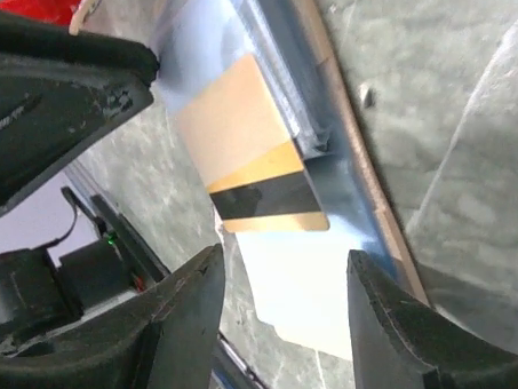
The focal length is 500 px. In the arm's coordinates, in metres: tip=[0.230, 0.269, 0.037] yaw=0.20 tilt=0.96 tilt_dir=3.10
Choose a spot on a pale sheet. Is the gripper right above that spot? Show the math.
Pale sheet: at (301, 294)
Spot straight below the gripper: (327, 235)
Error right in the picture ≈ -0.017 m
Error up in the picture ≈ -0.044 m
Picture right, in the arm's axes = (cos(yaw), sin(yaw)) = (cos(0.20), sin(0.20)) = (0.980, 0.199)
Picture up, in the arm's axes = (-sin(yaw), cos(yaw)) = (-0.199, 0.980)
Move = error right × picture right + error up × picture up = -0.017 × (0.980, 0.199) + (-0.044) × (-0.199, 0.980) = (-0.008, -0.047) m
Target = tip + move = (0.230, 0.269) + (-0.008, -0.047) = (0.222, 0.222) m
Distance to move = √((-0.008)² + (-0.047)²) = 0.048 m
Lined up (within 0.02 m)? 0.048 ≥ 0.02, so no
